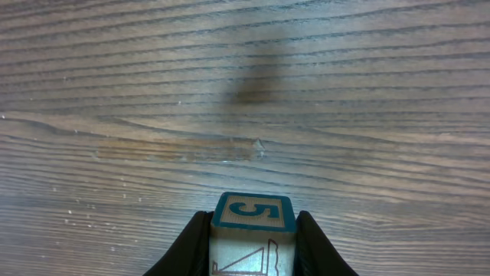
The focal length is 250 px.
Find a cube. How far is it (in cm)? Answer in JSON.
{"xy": [253, 236], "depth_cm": 7.8}
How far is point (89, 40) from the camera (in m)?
0.162
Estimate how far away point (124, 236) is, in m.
0.212
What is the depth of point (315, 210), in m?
0.192
